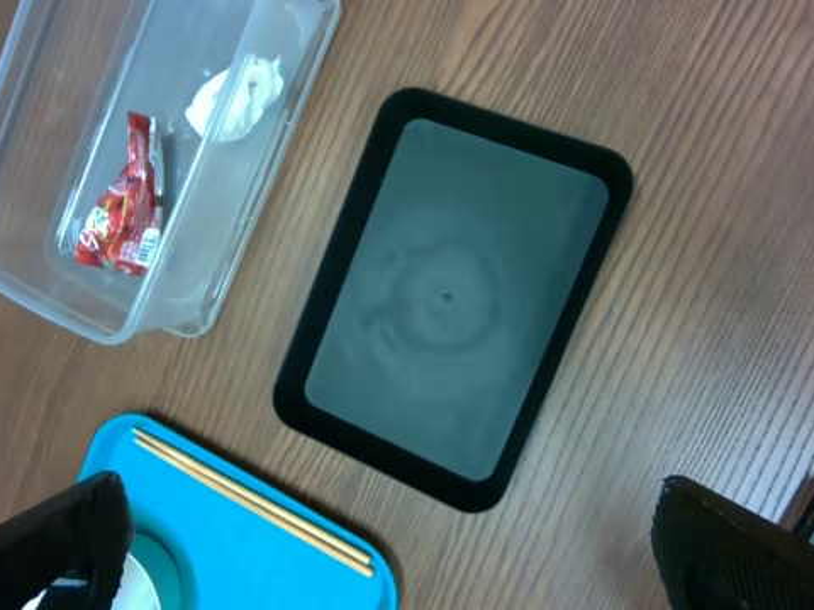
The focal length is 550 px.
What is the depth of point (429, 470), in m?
0.434
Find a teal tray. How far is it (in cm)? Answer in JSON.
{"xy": [248, 566], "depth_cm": 47.1}
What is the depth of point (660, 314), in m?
0.395
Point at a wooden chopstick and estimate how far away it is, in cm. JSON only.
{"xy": [267, 509], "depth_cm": 46.0}
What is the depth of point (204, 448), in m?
0.481
